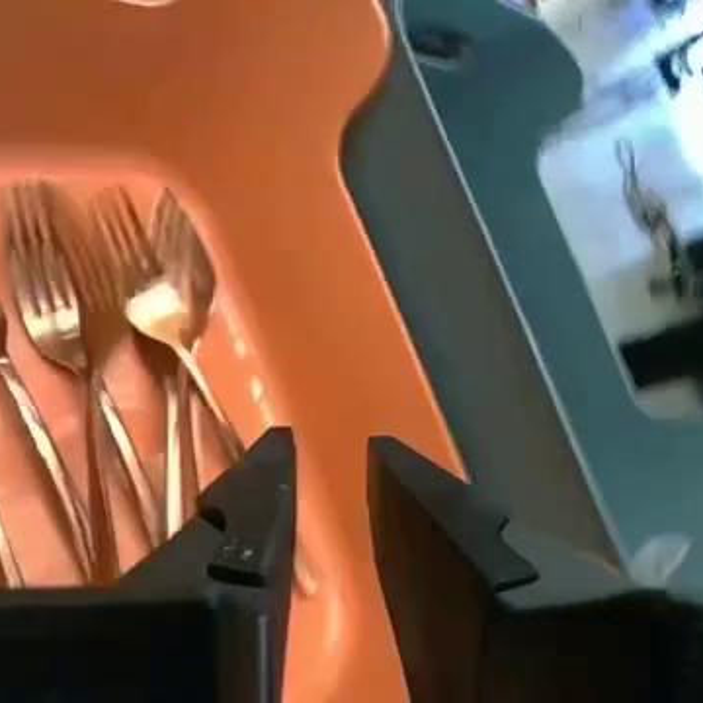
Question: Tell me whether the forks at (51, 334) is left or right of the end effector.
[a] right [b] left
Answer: b

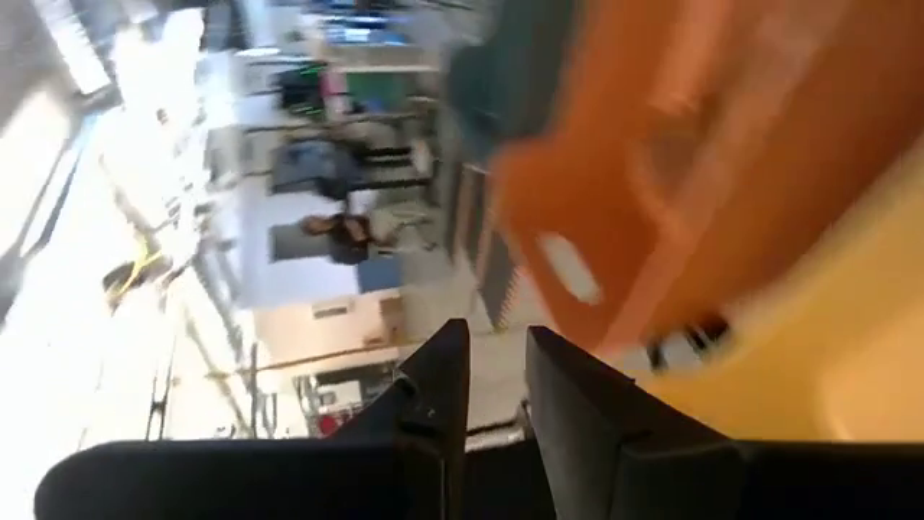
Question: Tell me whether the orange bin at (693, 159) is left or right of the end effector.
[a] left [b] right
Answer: b

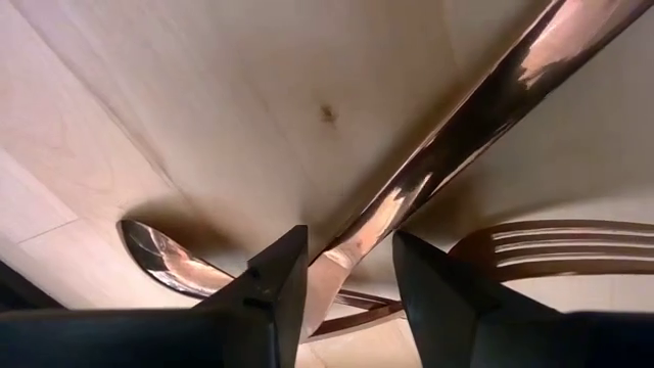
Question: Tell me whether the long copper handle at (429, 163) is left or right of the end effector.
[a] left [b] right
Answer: b

